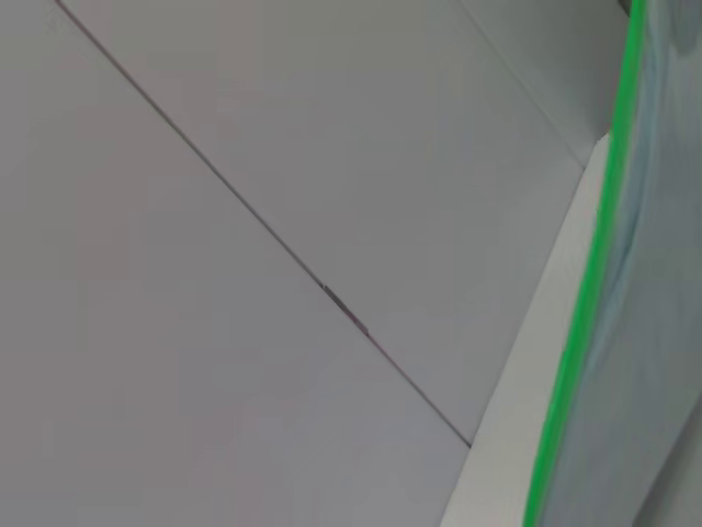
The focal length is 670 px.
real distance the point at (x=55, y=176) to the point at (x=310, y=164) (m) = 0.192
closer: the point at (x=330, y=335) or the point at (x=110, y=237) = point at (x=110, y=237)
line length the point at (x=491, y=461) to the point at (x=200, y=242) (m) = 0.263
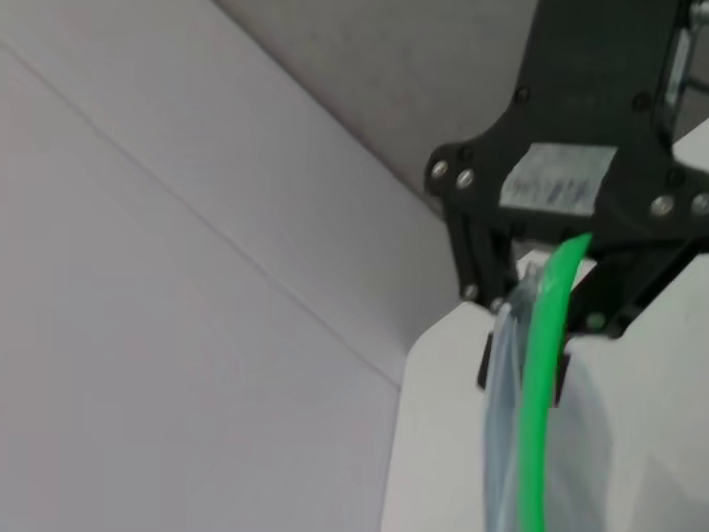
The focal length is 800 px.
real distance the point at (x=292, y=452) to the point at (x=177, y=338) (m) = 0.120
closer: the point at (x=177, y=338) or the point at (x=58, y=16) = point at (x=177, y=338)
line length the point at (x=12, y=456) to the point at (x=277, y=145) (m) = 0.474
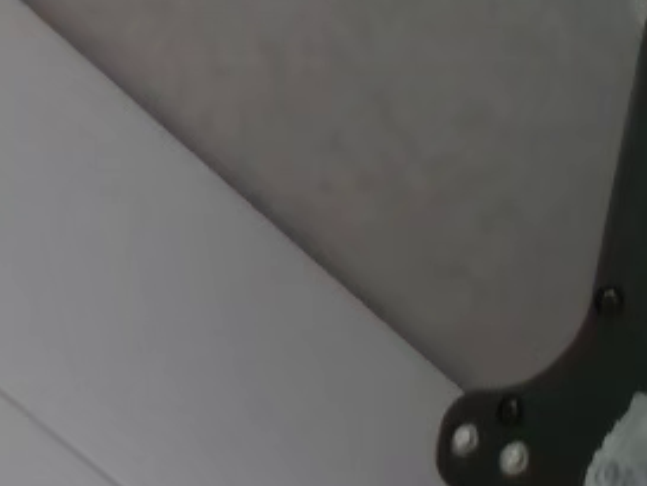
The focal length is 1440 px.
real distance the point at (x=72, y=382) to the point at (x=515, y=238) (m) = 0.392
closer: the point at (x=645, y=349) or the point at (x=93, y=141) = point at (x=645, y=349)
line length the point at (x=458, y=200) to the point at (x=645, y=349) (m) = 0.781
